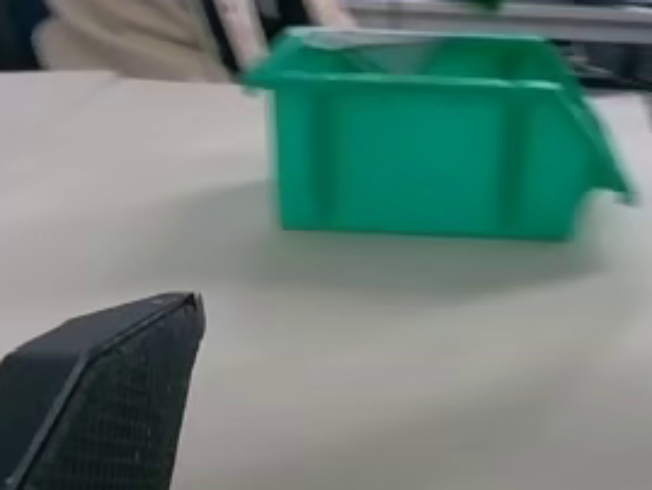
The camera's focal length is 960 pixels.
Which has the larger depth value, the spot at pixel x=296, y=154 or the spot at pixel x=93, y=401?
The spot at pixel x=296, y=154.
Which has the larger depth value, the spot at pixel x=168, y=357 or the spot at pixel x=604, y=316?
The spot at pixel x=604, y=316.
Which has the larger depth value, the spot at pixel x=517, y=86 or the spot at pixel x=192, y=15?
The spot at pixel x=192, y=15.
